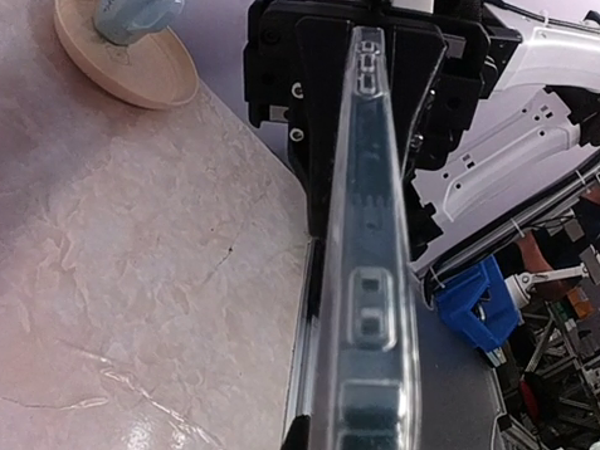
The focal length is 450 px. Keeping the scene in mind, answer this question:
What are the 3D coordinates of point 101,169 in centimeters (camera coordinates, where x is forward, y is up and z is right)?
(33.8, 4.4, -16.3)

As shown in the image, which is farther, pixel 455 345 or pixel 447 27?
pixel 455 345

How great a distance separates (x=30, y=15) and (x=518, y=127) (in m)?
0.522

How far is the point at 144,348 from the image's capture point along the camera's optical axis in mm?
280

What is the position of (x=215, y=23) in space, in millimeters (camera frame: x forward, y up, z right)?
(608, 298, -130)

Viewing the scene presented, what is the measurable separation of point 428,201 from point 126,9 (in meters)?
0.380

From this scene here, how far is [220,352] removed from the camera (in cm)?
33.3

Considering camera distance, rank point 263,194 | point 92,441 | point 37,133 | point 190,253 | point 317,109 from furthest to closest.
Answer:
point 263,194 > point 190,253 > point 37,133 > point 92,441 > point 317,109

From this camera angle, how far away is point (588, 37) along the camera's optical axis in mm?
297

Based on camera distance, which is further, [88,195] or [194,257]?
[194,257]

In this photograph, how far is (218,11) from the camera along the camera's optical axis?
59.9cm

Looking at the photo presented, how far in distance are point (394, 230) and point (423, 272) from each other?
781mm

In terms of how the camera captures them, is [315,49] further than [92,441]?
No

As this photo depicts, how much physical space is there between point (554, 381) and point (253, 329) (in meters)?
3.537

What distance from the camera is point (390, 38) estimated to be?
0.145 m

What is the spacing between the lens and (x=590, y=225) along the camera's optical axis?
2.280 feet

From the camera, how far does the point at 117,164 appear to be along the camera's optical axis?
0.358m

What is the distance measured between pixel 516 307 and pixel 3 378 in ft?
2.853

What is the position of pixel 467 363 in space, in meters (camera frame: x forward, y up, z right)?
(0.745, -0.256, 0.301)

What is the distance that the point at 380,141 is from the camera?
7.6 centimetres

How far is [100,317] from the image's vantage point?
26.5 centimetres

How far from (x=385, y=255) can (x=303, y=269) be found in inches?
17.96

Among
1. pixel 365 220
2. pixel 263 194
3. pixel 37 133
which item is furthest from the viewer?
pixel 263 194
